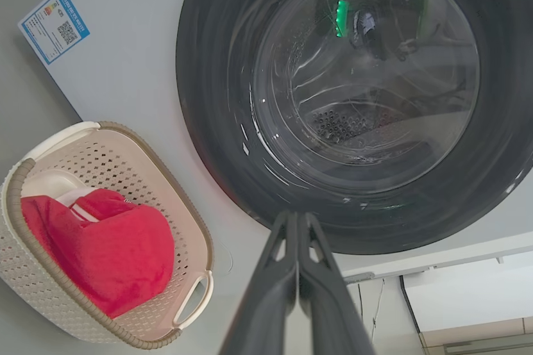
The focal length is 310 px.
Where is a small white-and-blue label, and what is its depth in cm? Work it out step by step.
Position in the image: (54, 26)
Opposite edges: (41, 7), (71, 47)
Apparent size = √((71 − 41)² + (47 − 7)²) = 50 px
Actual size ≈ 6.4 cm
Depth = focal length × actual size / apparent size = 310 × 6.4 / 50 = 39.7 cm
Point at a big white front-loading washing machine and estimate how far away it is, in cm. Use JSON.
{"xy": [408, 89], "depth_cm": 42.5}
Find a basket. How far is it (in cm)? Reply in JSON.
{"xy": [100, 153], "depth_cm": 42.3}
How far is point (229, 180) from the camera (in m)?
0.461
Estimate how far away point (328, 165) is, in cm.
46.5
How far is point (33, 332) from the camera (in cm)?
34.9
